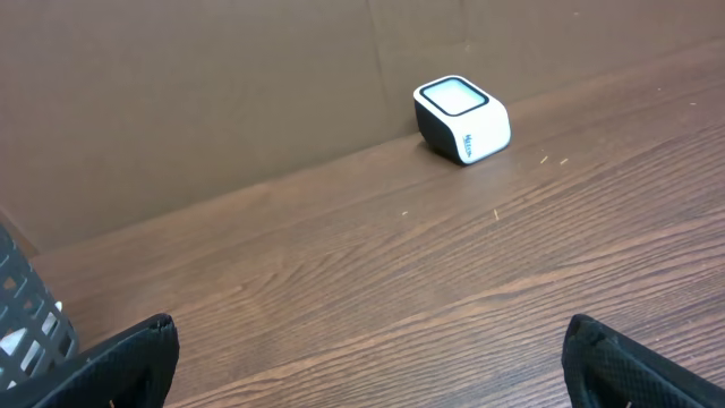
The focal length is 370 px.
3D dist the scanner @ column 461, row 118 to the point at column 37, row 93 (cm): 59.5
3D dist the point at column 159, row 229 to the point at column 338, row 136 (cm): 31.9
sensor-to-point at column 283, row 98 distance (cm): 58.0
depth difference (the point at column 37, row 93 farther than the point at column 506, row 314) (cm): 22.9
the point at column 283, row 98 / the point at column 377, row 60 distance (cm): 16.0
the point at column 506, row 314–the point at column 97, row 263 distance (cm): 54.7
